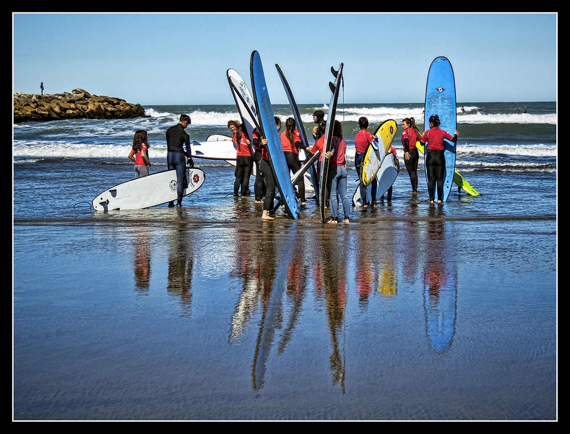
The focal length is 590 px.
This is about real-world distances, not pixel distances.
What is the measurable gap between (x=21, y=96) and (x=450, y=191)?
59268 mm

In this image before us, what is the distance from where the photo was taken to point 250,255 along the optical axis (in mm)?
7598

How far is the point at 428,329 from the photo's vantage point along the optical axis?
486 cm

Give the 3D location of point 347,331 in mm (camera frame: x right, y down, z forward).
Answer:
(505, 930, 4812)

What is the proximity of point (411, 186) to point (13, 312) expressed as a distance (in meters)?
11.9

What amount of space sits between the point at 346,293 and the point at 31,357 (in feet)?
9.59

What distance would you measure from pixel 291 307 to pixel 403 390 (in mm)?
1847

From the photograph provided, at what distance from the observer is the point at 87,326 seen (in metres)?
4.96

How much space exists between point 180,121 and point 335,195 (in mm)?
3641

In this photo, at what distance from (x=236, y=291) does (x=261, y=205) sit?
6.47m

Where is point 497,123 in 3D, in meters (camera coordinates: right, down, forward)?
(16.32, -7.21, 45.66)

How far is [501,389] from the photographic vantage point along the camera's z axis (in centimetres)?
380

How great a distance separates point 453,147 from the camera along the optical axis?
1273 centimetres

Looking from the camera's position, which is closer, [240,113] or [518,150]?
[240,113]

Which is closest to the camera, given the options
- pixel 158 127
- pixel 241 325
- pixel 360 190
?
pixel 241 325

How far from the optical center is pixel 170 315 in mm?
5215

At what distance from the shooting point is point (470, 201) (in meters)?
12.8

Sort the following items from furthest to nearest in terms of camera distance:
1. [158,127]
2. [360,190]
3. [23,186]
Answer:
[158,127] → [23,186] → [360,190]

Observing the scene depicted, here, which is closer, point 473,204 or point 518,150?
point 473,204

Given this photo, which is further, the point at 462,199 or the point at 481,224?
the point at 462,199

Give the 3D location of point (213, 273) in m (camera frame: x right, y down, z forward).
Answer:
(-0.80, 0.63, 6.69)

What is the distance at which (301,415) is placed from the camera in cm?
348

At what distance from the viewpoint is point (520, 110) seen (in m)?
58.2
